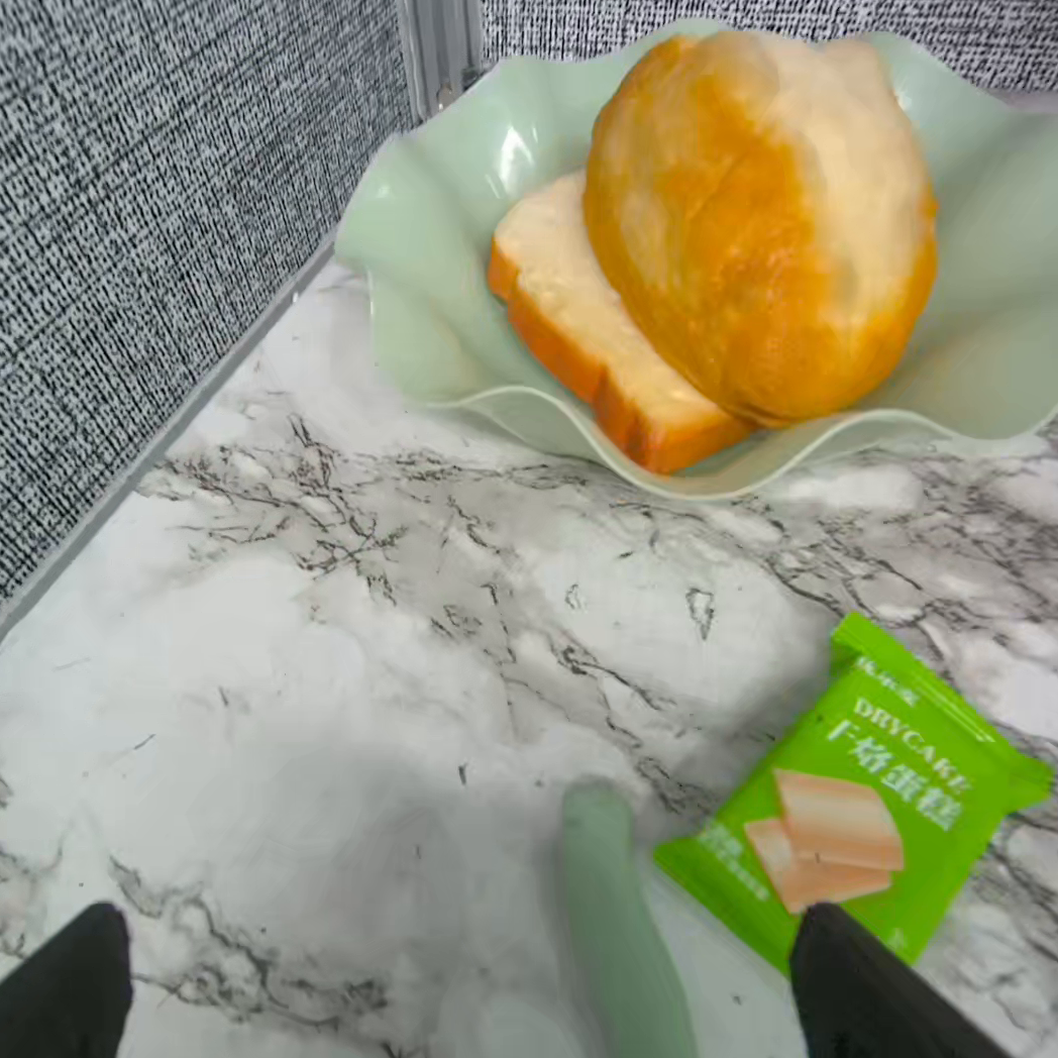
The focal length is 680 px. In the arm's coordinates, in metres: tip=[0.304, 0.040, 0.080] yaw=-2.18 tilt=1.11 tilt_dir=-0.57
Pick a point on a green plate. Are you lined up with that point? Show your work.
Green plate: at (1029, 226)
Spot straight below the gripper: (464, 983)
Error right in the picture ≈ 0.176 m
Error up in the picture ≈ 0.173 m
Picture right, in the arm's axes = (cos(yaw), sin(yaw)) = (cos(-2.18), sin(-2.18)) = (-0.572, -0.820)
Picture up, in the arm's axes = (-sin(yaw), cos(yaw)) = (0.820, -0.572)
Move = error right × picture right + error up × picture up = 0.176 × (-0.572, -0.820) + 0.173 × (0.820, -0.572) = (0.041, -0.243) m
Goal = tip + move = (0.304, 0.040) + (0.041, -0.243) = (0.345, -0.203) m
Distance to move = √(0.041² + (-0.243)²) = 0.246 m
Lined up (within 0.02 m)? 0.246 ≥ 0.02, so no
